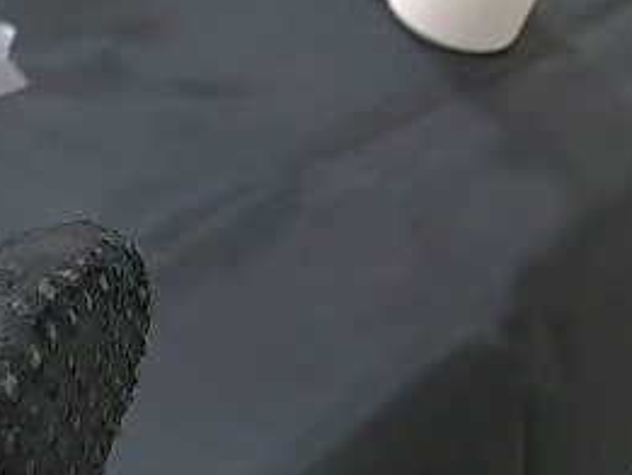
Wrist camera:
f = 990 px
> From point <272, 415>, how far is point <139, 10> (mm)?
150
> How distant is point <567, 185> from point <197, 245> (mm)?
116
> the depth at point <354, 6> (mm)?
334
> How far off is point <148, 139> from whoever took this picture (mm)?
262
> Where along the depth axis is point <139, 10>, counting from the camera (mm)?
303
